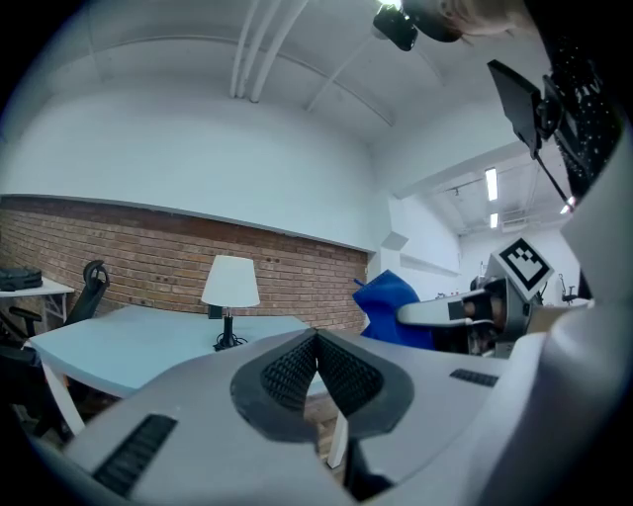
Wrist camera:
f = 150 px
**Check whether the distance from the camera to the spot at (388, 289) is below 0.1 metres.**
No.

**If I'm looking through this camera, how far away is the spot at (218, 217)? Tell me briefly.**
0.922 metres from the camera.

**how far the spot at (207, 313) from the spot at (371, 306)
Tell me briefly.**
Best guess: 1.143 metres.

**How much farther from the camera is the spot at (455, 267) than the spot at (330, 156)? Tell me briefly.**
Roughly 2.192 metres farther from the camera.

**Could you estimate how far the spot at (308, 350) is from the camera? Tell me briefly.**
Looks like 0.091 metres.

